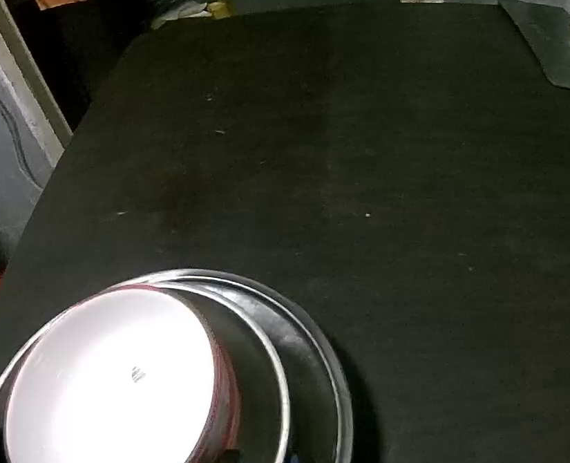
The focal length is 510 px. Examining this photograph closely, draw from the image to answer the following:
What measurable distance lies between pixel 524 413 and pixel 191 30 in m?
0.524

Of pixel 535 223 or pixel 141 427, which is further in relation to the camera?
pixel 535 223

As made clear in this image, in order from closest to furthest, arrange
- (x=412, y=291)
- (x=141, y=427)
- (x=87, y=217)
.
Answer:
(x=141, y=427)
(x=412, y=291)
(x=87, y=217)

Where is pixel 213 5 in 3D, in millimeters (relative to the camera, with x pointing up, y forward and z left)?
(749, 1551, 221)

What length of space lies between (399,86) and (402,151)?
0.087 meters

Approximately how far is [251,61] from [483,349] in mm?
346

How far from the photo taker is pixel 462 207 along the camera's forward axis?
0.299 meters

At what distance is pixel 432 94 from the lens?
1.262 ft

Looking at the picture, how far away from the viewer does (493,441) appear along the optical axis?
0.662 feet

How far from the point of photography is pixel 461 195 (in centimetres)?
30.6

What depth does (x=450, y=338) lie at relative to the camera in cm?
24.1

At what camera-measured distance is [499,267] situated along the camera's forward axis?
265 mm

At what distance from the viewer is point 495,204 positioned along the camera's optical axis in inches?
11.69

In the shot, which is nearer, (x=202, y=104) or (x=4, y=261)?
(x=202, y=104)

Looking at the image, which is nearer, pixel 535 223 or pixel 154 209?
pixel 535 223

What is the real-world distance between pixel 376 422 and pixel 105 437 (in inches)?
4.99

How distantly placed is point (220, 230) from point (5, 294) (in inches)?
6.39

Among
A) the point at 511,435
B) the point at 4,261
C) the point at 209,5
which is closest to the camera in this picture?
the point at 511,435

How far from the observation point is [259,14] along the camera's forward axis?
55.4 cm

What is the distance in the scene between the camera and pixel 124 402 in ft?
0.486

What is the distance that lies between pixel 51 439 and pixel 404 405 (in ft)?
0.505

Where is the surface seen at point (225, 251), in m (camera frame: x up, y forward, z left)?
(-0.011, 0.306, 0.035)

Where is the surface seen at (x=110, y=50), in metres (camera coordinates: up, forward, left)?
(0.606, 1.516, 0.543)
